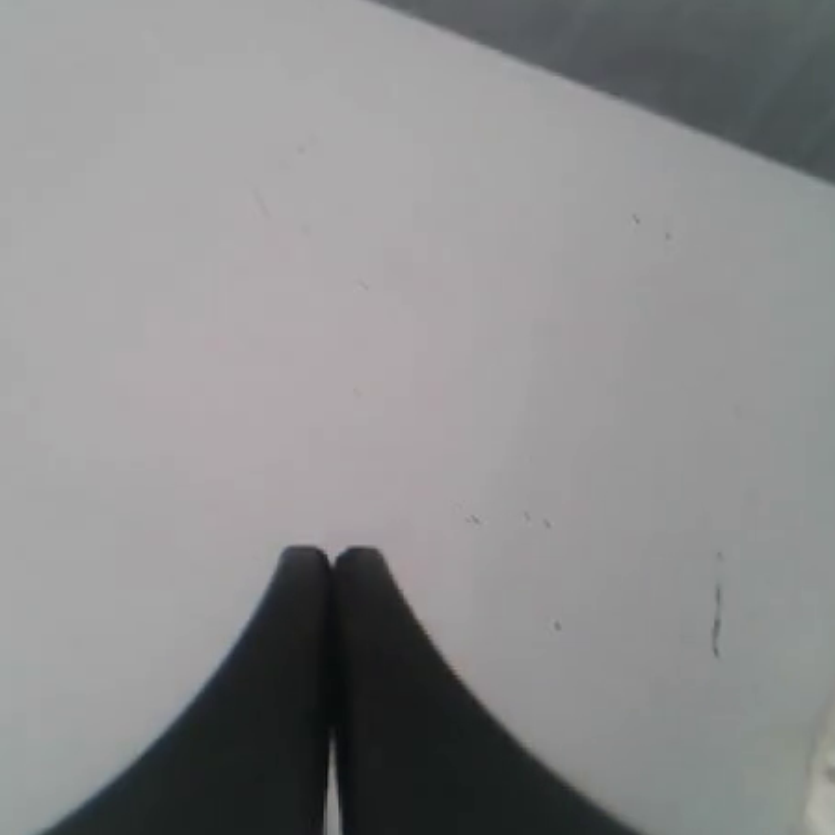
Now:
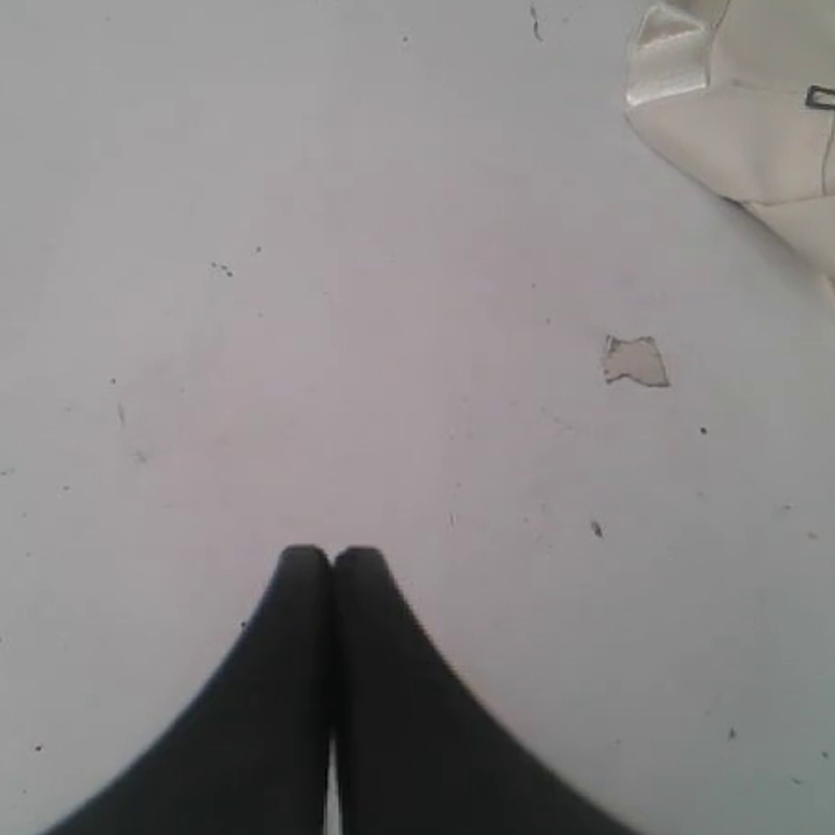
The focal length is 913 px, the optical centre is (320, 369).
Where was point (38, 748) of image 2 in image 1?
out of view
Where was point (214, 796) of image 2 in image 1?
on the gripper
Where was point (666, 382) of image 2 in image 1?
out of view
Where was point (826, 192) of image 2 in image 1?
out of view
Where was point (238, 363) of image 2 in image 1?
out of view
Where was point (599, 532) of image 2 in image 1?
out of view
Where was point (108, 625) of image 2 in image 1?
out of view
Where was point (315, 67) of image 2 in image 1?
hidden
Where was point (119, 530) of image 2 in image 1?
out of view
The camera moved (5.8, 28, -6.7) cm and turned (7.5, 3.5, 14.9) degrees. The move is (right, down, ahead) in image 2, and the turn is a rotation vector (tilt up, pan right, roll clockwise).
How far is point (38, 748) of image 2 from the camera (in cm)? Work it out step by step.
Match in image 1: out of view, so can't triangulate
Depth by eye ≈ 20.9 cm
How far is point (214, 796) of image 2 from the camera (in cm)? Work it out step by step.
Match in image 1: it moves with the camera, so can't triangulate
Depth by eye ≈ 6.6 cm
